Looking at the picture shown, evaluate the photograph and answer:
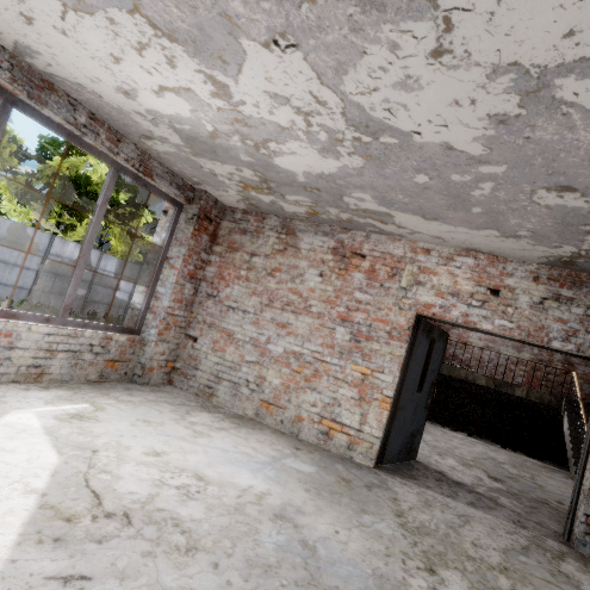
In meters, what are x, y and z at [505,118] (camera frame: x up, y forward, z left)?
(1.16, 2.43, -1.39)

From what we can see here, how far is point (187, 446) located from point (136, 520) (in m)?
1.51

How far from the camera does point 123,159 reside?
5.09m

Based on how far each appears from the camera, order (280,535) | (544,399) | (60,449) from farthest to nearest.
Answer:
(544,399) → (60,449) → (280,535)

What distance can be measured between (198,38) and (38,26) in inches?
59.5

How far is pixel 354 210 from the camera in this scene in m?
4.99

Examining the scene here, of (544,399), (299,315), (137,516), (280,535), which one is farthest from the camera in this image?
(544,399)

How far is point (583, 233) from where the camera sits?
3.56m

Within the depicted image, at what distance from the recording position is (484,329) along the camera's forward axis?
192 inches

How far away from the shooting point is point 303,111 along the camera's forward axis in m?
3.15

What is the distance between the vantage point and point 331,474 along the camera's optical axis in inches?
171

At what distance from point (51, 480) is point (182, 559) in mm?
1168

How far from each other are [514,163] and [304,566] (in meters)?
3.29

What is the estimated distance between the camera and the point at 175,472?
3.38 m

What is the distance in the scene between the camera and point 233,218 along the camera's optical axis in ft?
21.9

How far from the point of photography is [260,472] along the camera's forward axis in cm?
387

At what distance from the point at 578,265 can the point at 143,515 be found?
512 cm

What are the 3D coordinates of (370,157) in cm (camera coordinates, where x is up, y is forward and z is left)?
(127, 352, -71)

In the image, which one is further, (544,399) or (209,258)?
(544,399)

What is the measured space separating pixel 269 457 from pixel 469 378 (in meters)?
9.00

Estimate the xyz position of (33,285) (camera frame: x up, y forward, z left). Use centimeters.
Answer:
(43, 1932, 1238)

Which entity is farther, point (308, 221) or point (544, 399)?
point (544, 399)
